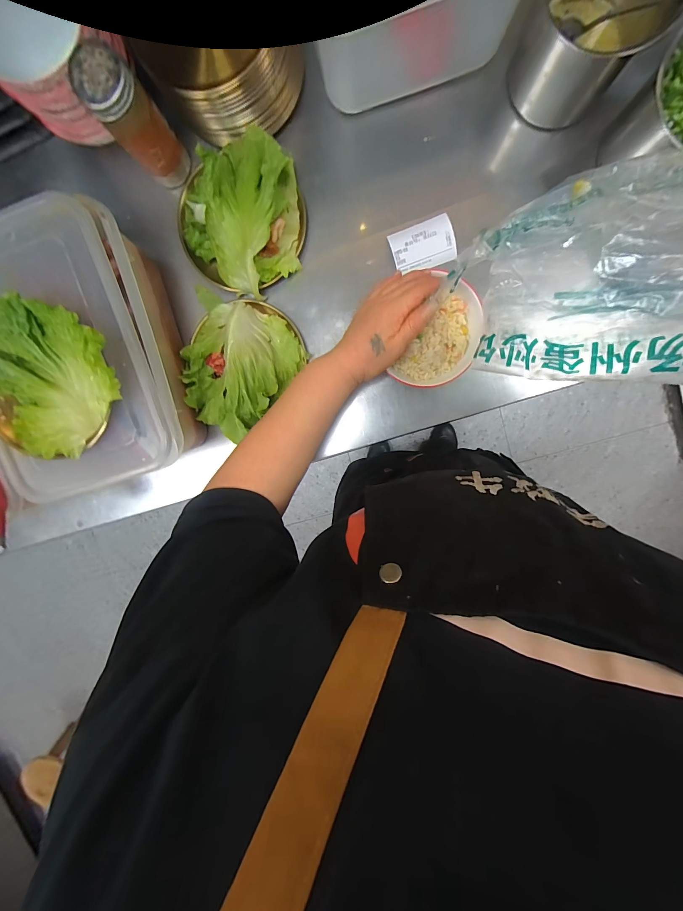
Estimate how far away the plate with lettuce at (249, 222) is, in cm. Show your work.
Endpoints: (255, 126), (255, 299)
Real size ≈ 20.9 cm
Size in pixels = 299 - 126 = 173 px
Focal length ≈ 320 px
Depth = focal length * real size / size in pixels = 320 * 20.9 / 173 = 38.7 cm
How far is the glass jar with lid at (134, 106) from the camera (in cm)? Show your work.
Endpoints: (74, 49), (187, 176)
Real size ≈ 18.9 cm
Size in pixels = sqrt((187 - 74)^2 + (176 - 49)^2) = 170 px
Depth = focal length * real size / size in pixels = 320 * 18.9 / 170 = 35.6 cm
